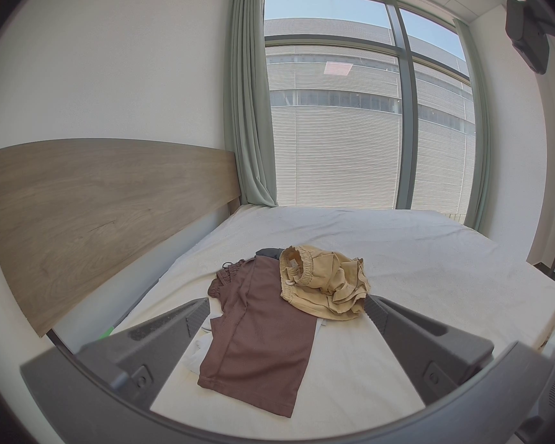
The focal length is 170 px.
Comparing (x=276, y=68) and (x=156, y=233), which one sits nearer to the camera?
(x=156, y=233)

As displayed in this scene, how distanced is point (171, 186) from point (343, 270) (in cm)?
74.3

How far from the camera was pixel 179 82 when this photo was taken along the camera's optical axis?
61.2 centimetres

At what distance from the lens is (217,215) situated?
1113 mm

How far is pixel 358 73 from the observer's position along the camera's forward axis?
111.3cm

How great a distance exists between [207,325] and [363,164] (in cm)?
162.9

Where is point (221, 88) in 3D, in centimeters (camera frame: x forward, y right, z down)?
(106.3, -46.2, -106.2)

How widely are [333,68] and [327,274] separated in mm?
1755

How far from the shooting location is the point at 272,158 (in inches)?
52.61

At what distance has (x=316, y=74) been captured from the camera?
3.816 feet

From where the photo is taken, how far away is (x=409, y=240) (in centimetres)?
74.6

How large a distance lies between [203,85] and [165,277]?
1.126m

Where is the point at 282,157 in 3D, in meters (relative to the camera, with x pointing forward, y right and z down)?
(1.426, 0.042, -0.577)

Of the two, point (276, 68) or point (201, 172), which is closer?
point (201, 172)

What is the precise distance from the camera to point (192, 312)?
0.246 ft

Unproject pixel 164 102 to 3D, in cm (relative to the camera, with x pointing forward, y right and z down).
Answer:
(55.7, -51.5, -53.3)

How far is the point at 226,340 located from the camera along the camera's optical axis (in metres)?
0.287

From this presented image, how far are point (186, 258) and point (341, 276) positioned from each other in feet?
1.934

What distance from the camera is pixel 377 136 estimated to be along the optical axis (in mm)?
1295

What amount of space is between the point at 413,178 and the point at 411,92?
0.839 metres

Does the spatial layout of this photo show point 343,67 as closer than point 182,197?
No

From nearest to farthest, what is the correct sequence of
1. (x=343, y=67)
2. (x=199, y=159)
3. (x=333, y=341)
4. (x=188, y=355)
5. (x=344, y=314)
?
(x=188, y=355)
(x=333, y=341)
(x=344, y=314)
(x=199, y=159)
(x=343, y=67)

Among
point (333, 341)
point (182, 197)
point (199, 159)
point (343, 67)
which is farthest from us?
point (343, 67)
